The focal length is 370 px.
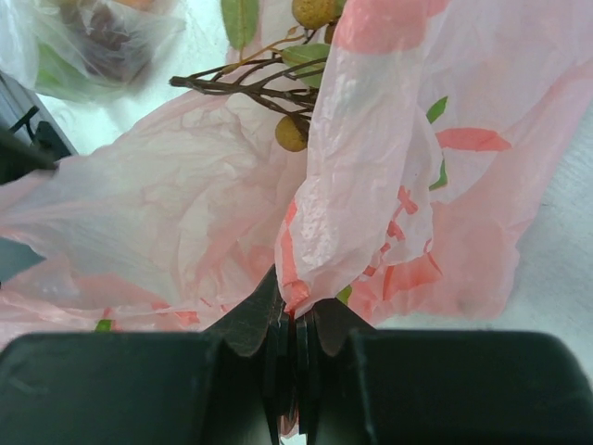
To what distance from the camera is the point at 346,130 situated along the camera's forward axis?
105 mm

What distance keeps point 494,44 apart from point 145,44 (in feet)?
1.11

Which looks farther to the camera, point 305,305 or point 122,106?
point 122,106

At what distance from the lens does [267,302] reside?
0.316ft

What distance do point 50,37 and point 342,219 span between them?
40.8 centimetres

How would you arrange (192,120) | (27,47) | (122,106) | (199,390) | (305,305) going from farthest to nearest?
(122,106) → (27,47) → (192,120) → (305,305) → (199,390)

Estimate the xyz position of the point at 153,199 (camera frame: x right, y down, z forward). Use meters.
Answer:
(-0.090, -0.014, 0.231)

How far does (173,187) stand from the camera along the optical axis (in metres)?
0.23

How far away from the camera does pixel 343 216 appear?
10.5 centimetres

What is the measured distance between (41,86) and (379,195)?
0.44 m

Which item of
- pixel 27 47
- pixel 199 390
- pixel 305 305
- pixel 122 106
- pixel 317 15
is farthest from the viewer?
pixel 122 106

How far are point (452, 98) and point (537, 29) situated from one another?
59 millimetres

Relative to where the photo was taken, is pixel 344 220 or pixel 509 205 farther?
pixel 509 205

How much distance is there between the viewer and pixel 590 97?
0.21 meters

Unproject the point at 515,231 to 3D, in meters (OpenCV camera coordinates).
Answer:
(0.142, 0.006, 0.232)

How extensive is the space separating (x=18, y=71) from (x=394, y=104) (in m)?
0.42

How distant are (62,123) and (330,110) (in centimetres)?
56.1

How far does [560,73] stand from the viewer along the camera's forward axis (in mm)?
218

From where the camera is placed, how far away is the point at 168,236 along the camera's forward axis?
233mm

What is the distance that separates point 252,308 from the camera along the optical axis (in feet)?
0.30

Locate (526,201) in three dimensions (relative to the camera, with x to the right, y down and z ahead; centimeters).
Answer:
(14.7, -1.2, 22.8)

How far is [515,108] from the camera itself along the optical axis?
226mm

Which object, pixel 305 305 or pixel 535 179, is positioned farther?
pixel 535 179
